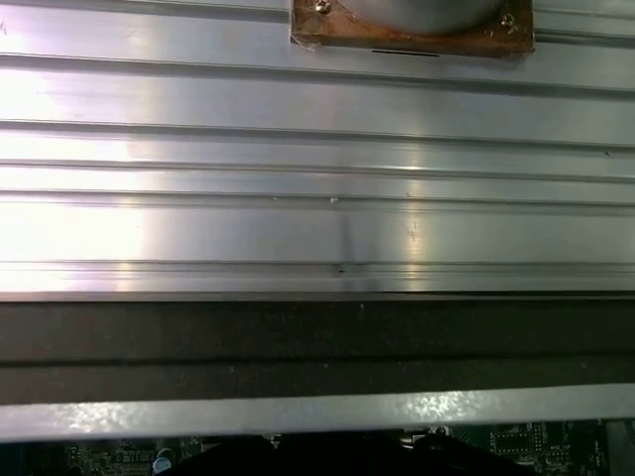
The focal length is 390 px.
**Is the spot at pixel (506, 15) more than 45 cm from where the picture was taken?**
No.

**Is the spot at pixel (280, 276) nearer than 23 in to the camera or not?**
Yes.

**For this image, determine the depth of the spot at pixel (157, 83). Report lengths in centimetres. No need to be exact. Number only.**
24

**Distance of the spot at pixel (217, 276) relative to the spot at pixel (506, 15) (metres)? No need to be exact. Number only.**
0.25

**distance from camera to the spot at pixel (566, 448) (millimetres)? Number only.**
210

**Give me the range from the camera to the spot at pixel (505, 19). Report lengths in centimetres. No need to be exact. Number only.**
26

